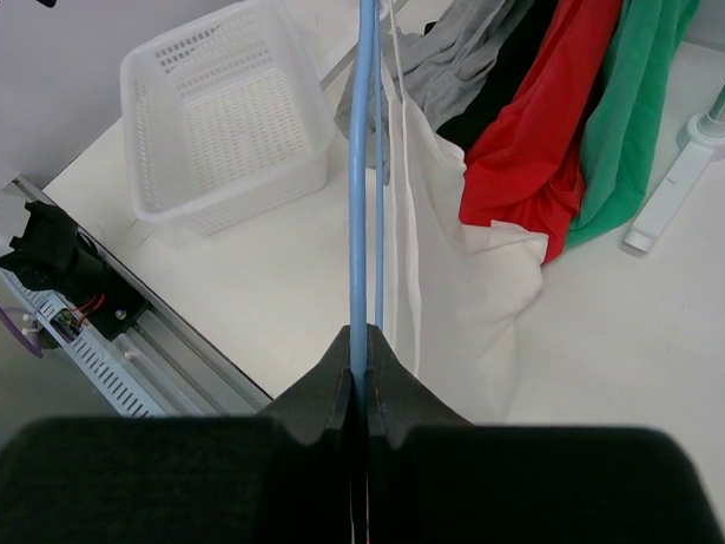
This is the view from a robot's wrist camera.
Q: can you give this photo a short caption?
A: gripper over laundry on a white table
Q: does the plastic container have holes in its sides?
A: yes, its sides are full of small holes.
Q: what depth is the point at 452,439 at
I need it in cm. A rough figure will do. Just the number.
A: 3
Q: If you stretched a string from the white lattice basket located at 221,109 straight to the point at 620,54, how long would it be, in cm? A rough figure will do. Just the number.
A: 58
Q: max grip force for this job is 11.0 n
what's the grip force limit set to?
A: 11.0 n
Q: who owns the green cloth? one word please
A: unknown
